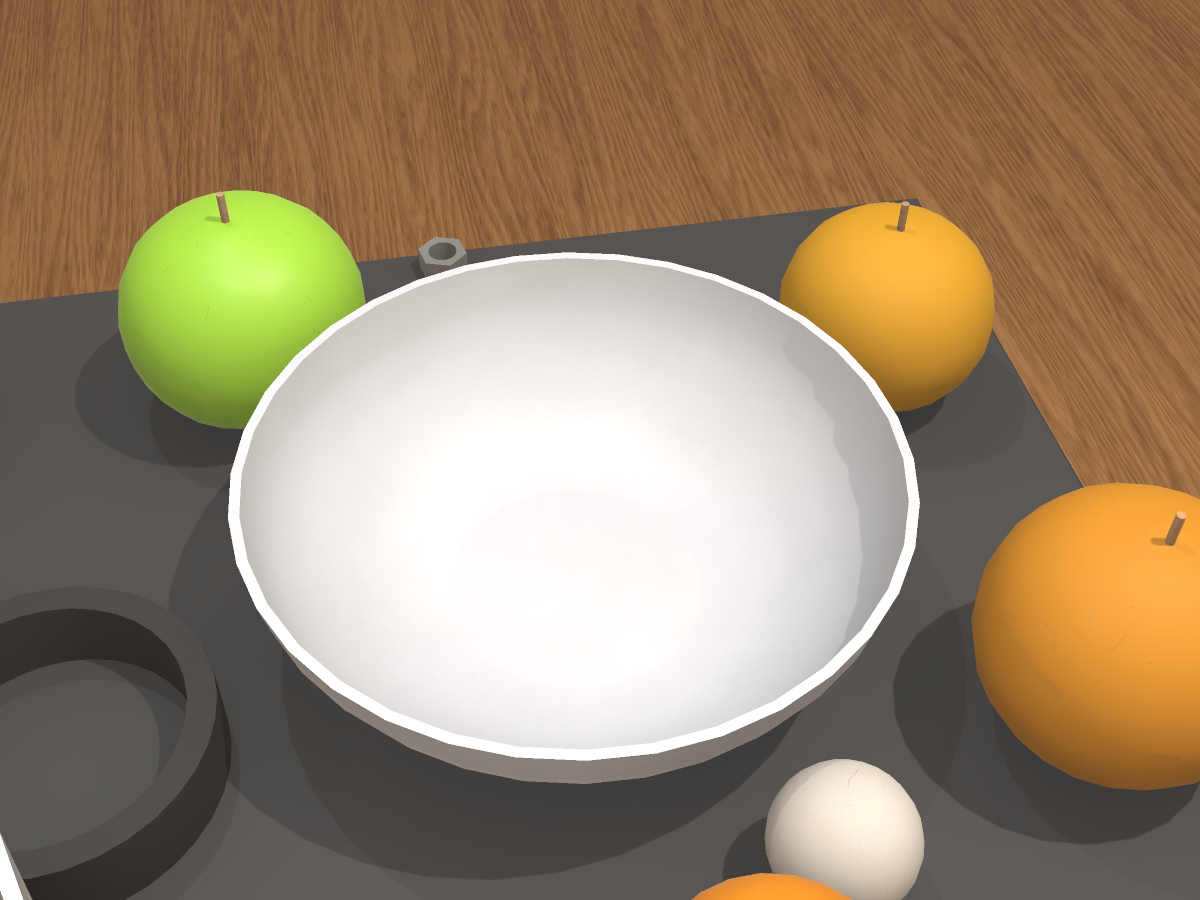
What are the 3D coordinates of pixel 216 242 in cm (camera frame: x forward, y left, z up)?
(45.9, 11.8, 6.4)

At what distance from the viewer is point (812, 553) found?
446 mm

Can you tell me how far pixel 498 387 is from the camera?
19.34 inches

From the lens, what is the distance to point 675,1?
2091mm

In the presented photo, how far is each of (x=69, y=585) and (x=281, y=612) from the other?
96 millimetres

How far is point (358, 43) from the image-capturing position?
6.576 feet

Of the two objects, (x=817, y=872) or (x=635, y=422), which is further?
(x=635, y=422)

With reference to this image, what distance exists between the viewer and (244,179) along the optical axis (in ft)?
5.865

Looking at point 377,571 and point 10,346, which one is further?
point 10,346

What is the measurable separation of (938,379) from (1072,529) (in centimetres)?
10.7

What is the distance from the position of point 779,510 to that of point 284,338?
16.2cm

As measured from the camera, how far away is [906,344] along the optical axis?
46.9cm

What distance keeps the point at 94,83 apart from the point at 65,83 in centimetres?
3.7

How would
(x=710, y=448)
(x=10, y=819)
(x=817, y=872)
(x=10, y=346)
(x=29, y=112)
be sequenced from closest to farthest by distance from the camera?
(x=817, y=872) < (x=10, y=819) < (x=710, y=448) < (x=10, y=346) < (x=29, y=112)

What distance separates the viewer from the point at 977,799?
16.10 inches

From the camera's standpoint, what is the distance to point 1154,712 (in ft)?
1.194

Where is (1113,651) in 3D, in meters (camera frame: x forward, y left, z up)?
(0.365, -0.125, -0.049)
